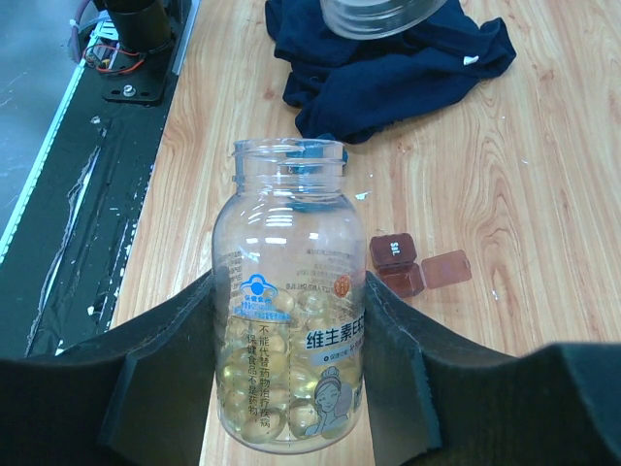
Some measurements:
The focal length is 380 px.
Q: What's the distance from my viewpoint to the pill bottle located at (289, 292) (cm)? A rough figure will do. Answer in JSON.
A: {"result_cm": 10}
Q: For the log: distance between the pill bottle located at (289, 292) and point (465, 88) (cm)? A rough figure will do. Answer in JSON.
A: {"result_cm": 43}
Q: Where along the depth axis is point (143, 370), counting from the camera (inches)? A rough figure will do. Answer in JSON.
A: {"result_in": 3}
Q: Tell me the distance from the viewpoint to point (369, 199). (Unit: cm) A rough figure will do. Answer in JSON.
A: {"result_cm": 39}
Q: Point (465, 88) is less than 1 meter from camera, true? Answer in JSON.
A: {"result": true}
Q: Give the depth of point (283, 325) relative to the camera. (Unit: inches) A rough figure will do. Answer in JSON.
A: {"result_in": 4}
